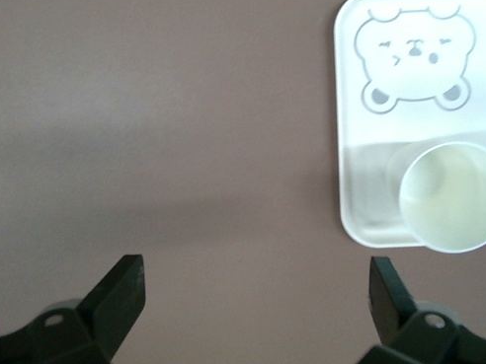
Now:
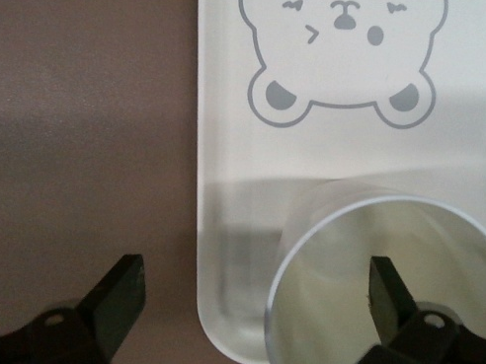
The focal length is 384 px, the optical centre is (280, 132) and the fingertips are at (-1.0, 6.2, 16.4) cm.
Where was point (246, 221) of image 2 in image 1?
[363, 167]
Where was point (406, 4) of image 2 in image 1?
[451, 38]
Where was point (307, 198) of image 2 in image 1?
[398, 153]
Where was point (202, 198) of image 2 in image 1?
[341, 156]
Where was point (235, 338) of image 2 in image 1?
[362, 234]
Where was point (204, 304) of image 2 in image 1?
[345, 215]
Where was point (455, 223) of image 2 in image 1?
[484, 162]
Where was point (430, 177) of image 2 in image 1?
[469, 137]
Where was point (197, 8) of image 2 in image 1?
[330, 50]
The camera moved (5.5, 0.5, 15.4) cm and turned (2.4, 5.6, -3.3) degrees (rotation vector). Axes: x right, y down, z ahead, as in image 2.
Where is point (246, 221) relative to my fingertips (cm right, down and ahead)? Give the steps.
Same point in image 1: (363, 167)
Lens distortion: small
Corrected for the turn = (363, 167) rotated by (-2.4, -5.6, 3.3) degrees = (322, 186)
Shift in x = 322 − 246 = 76 px
Pixels from centre = 322 − 280 = 42 px
Depth = (focal length × move right − pixels from centre × move ahead) / shift = (384 × 5.5 − 42 × 15.4) / 76 = (2112 − 646.8) / 76 = 1465.2 / 76 = 19.3 cm
Right of the camera = (x − centre x) × depth / focal length = (246 − 280) × 19.3 / 384 = -1.7 cm
Down from the camera = (y − centre y) × depth / focal length = (221 − 132) × 19.3 / 384 = 4.5 cm
From the fingertips = (right, down, depth) − fingertips = (-1.7, 4.5, 19.3) − (-1.0, 6.2, 16.4) = (-0.7, -1.7, 2.9) cm
Between the fingers? no
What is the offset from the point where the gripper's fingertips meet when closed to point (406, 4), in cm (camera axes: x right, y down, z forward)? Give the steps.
Same point in image 1: (451, 38)
Lens distortion: small
Corrected for the turn = (451, 38) rotated by (-2.4, -5.6, 3.3) degrees = (411, 67)
Shift in y = 67 − 4 = 63 px
Pixels from centre = 67 − 132 = -65 px
Depth = (focal length × move down − pixels from centre × move ahead) / shift = (384 × 0.5 − (-65) × 15.4) / 63 = (192 − (-1001)) / 63 = 1193 / 63 = 18.9 cm
Right of the camera = (x − centre x) × depth / focal length = (406 − 280) × 18.9 / 384 = 6.2 cm
Down from the camera = (y − centre y) × depth / focal length = (4 − 132) × 18.9 / 384 = -6.3 cm
From the fingertips = (right, down, depth) − fingertips = (6.2, -6.3, 18.9) − (-1.0, 6.2, 16.4) = (7.2, -12.5, 2.5) cm
Between the fingers? no
